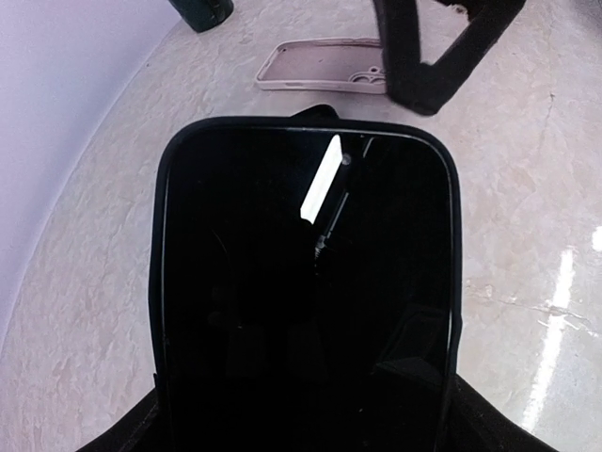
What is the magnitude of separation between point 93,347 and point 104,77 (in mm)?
456

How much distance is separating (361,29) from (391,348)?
0.360m

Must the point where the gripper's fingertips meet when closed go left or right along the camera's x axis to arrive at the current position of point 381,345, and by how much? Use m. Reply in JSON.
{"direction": "right", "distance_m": 0.018}

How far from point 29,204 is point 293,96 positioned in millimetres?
458

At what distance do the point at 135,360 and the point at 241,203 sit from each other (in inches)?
10.08

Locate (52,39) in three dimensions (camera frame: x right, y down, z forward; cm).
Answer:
(-40.1, -30.1, 36.6)

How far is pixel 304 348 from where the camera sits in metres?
0.077

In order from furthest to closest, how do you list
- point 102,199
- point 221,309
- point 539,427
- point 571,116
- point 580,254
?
point 102,199 > point 571,116 > point 580,254 > point 539,427 > point 221,309

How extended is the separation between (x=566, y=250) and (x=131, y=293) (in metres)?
0.364

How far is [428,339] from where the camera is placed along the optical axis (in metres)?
0.075

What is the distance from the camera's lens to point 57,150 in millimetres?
442

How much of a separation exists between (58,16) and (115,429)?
603 mm

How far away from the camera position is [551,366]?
14.9cm

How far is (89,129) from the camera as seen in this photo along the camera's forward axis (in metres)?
0.486

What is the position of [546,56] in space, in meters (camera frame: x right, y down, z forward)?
(0.237, -0.164, 0.232)

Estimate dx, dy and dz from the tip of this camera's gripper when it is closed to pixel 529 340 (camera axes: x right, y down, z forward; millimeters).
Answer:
(137, 19, 68)

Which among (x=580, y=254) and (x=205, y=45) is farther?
(x=205, y=45)

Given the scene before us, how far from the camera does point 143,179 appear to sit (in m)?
0.352

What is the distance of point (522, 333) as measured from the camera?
165mm

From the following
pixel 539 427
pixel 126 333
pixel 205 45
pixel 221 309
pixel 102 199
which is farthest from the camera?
pixel 205 45

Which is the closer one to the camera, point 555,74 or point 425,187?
point 425,187

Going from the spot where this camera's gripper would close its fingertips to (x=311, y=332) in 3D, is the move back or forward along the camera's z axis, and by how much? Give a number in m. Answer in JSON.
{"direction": "back", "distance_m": 0.017}

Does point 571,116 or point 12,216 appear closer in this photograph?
point 571,116

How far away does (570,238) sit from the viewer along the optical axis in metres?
0.173

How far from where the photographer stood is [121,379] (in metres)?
0.254

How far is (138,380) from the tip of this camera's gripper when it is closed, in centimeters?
22.7

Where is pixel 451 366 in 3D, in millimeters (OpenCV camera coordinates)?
(38, 36, 74)
